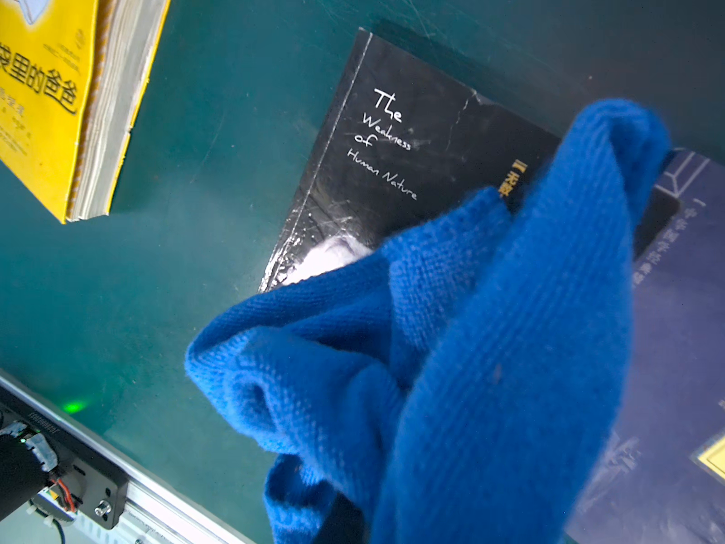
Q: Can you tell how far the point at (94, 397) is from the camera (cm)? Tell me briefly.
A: The depth is 29.6 centimetres.
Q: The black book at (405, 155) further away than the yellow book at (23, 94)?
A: no
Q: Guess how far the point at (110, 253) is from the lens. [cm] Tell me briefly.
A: It's 24.2 centimetres away.
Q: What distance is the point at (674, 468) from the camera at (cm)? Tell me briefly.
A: Estimated at 14.1 centimetres.
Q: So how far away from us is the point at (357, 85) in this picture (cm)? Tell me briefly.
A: That's 14.2 centimetres.
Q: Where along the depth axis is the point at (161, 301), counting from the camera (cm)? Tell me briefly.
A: 23.8 centimetres or so.
